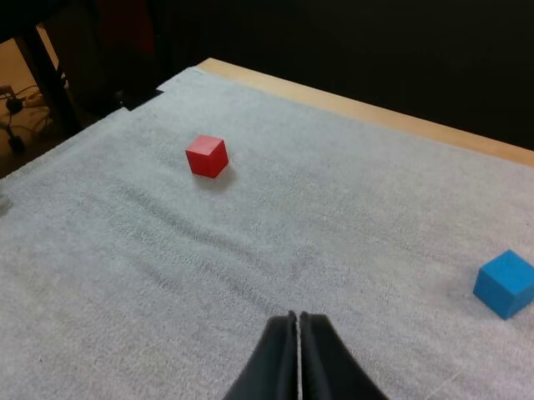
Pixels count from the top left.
camera range to the red cube at x=208, y=156 (m): 0.658
camera range to the blue cube at x=506, y=284 (m): 0.458
the red cube at x=208, y=156 grasp width (m): 0.060
